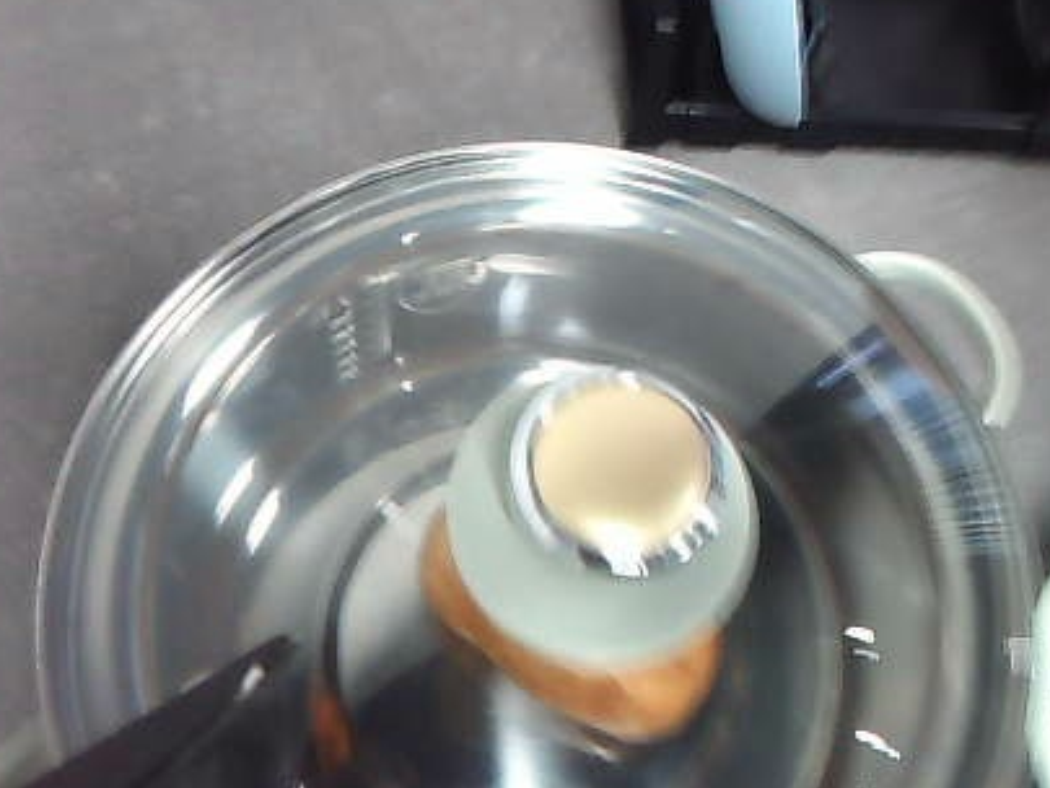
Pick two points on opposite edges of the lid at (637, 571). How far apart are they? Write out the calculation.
Real size ≈ 24.7 cm
Opposite edges: (42, 571), (1025, 571)
Size in the image = 1025 − 42 = 983 px
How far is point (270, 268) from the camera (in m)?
0.311
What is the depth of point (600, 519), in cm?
24.5
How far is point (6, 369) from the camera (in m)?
0.428
